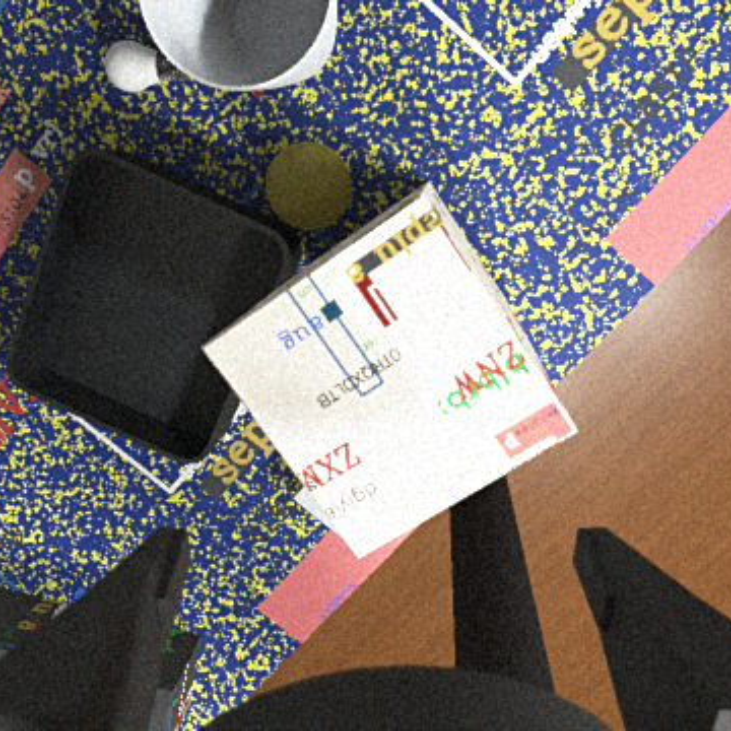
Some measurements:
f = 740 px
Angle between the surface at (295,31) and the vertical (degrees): 90
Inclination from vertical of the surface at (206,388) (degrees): 90
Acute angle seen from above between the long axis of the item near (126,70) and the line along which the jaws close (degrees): 0
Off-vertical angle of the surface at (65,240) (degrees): 1
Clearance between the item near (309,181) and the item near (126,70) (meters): 0.06
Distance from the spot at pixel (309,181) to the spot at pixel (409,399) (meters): 0.17
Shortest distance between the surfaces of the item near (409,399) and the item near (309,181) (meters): 0.01
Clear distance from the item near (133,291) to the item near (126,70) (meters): 0.03
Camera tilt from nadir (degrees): 16
